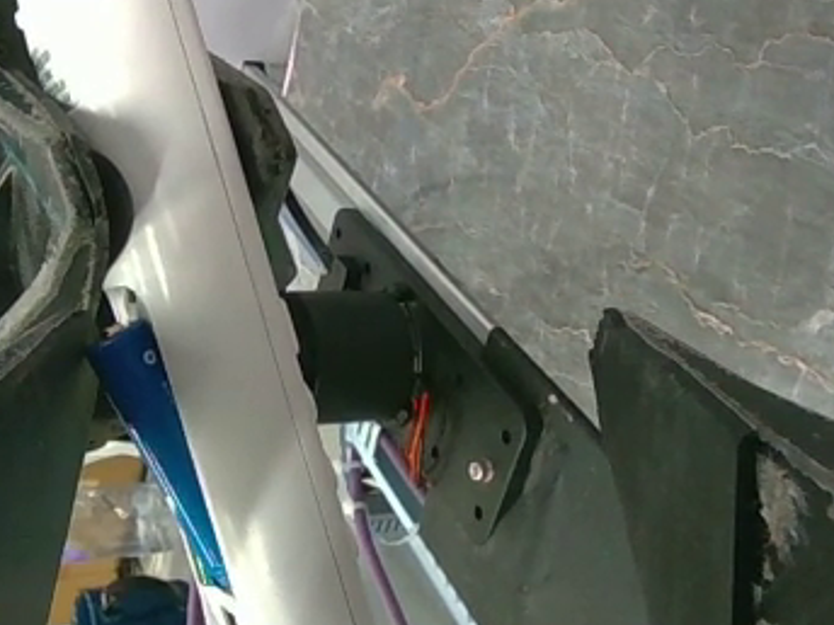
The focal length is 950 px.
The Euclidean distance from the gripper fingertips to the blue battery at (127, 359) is 33 mm.
